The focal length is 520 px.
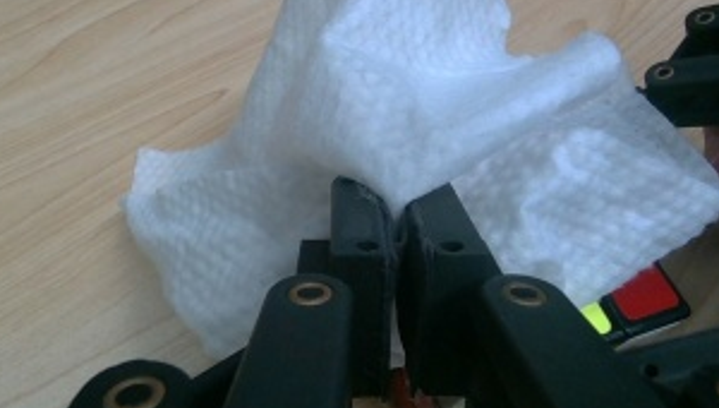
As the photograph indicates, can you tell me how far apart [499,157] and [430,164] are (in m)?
0.017

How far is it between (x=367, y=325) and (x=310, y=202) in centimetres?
4.6

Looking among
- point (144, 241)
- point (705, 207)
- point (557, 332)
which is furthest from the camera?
point (144, 241)

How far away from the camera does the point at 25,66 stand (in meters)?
0.202

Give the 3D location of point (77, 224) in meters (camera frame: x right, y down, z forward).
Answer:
(-0.093, 0.007, 0.168)

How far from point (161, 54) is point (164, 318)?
0.115 metres

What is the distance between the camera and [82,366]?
14.6 cm

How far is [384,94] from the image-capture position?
10.1cm

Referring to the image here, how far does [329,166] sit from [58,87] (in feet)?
0.490

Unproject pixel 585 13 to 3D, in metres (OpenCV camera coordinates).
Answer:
(0.112, -0.095, 0.260)

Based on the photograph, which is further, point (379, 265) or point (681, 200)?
point (681, 200)

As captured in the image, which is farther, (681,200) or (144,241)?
(144,241)

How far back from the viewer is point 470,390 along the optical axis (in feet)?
0.257

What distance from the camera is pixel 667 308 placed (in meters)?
0.109

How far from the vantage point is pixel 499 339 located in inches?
2.57

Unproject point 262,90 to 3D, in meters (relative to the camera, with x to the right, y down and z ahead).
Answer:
(-0.024, -0.028, 0.128)

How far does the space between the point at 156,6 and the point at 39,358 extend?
157 mm

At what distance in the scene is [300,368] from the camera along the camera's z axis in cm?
5.8

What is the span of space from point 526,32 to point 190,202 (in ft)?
0.600

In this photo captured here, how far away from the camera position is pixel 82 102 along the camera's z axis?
0.195 meters

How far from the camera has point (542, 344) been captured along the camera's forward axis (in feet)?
0.203

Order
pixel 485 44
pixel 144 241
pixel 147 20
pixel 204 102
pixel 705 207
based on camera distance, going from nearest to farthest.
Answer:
pixel 705 207
pixel 485 44
pixel 144 241
pixel 204 102
pixel 147 20
